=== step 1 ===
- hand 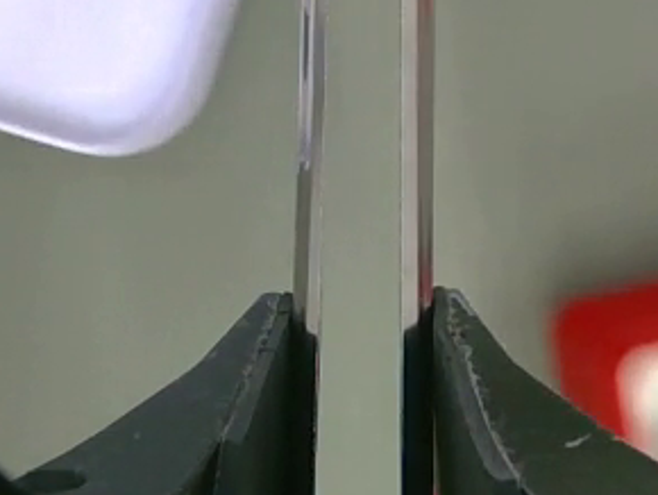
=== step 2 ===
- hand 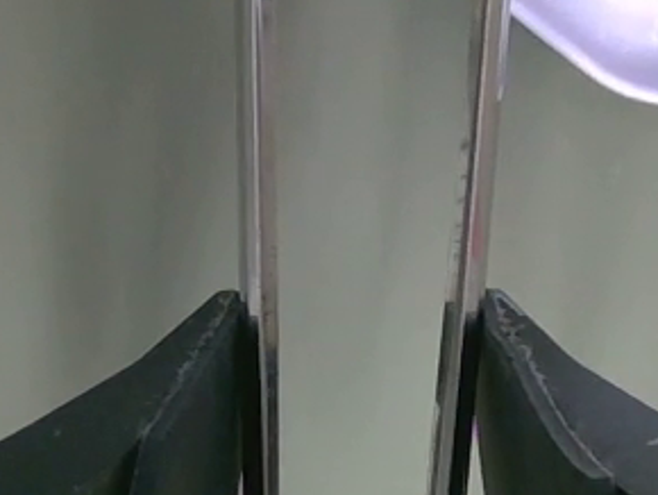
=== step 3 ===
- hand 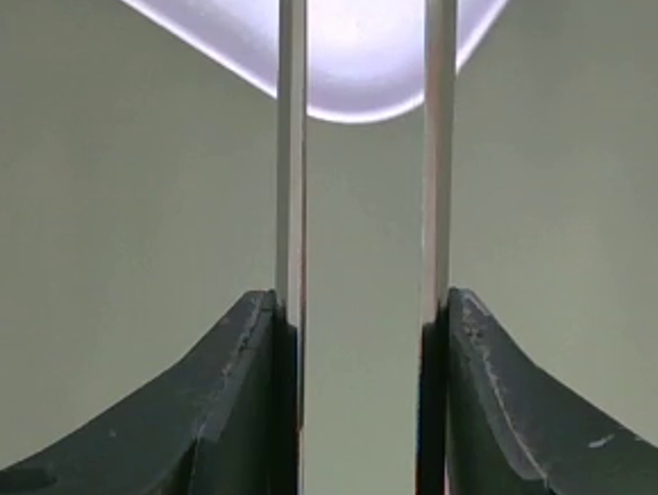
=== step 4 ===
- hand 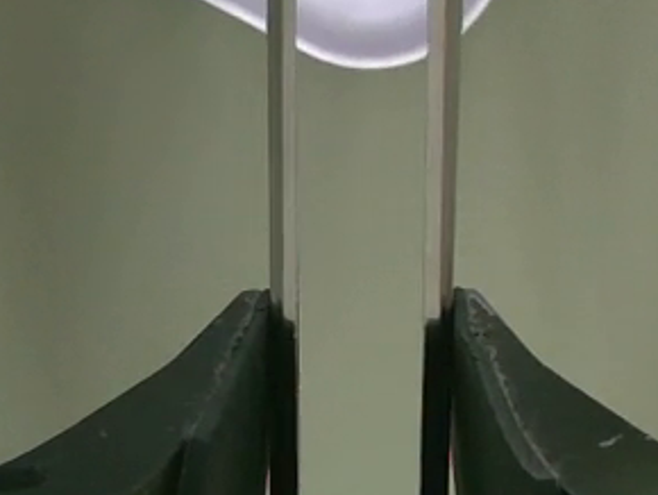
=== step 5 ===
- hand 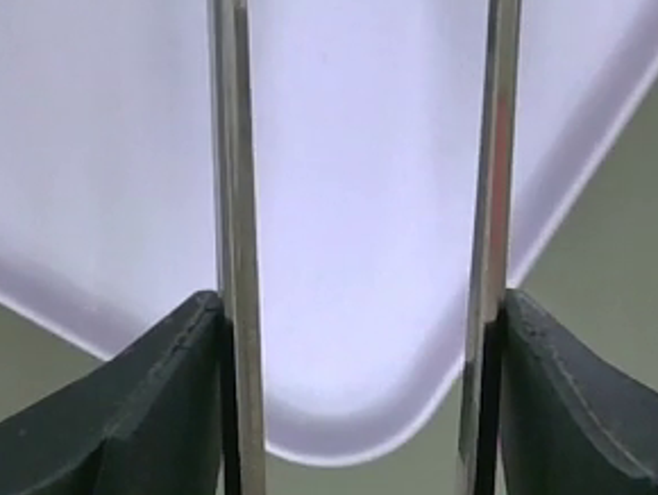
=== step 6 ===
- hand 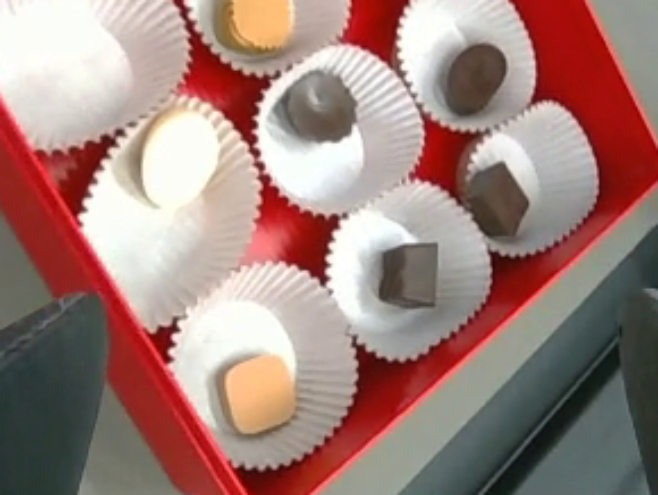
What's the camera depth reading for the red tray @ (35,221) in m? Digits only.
0.290
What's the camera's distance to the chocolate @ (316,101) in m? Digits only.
0.358
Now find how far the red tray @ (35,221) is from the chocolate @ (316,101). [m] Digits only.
0.124
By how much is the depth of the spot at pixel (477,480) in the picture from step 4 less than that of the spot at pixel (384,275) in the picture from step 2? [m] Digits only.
0.108
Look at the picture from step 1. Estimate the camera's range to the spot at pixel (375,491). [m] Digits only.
0.339
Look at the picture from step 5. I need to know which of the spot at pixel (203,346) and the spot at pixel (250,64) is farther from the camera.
spot at pixel (250,64)
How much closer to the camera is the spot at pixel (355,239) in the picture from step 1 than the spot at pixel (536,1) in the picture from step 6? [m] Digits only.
0.079
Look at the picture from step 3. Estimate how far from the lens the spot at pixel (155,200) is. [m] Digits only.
0.266
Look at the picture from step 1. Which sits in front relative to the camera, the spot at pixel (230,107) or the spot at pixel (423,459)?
spot at pixel (423,459)
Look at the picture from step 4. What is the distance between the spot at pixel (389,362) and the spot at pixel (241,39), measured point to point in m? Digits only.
0.110
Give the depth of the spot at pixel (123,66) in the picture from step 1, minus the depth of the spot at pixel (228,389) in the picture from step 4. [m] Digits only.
0.198
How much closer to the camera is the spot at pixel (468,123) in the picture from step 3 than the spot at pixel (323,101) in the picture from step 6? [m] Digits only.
0.110
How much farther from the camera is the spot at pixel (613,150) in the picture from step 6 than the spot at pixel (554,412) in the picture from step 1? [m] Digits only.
0.320
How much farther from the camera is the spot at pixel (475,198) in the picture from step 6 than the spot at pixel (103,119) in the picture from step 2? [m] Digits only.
0.190
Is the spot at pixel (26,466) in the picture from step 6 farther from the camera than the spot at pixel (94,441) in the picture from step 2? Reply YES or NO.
YES
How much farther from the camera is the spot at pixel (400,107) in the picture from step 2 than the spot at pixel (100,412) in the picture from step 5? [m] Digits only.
0.107
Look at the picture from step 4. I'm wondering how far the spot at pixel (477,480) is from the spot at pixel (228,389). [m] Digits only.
0.033
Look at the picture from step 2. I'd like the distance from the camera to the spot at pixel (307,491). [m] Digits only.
0.246
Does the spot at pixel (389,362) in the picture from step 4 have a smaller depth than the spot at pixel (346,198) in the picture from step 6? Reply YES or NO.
YES
